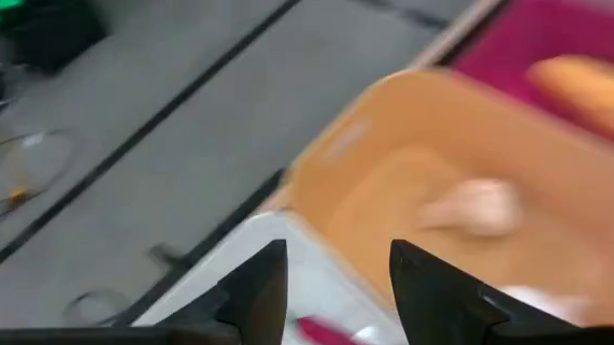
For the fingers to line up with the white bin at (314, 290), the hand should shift 0.005 metres to the left.
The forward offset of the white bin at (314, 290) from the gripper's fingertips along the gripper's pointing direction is 0.129 metres.
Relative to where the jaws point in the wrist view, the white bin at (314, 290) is 0.102 metres down.
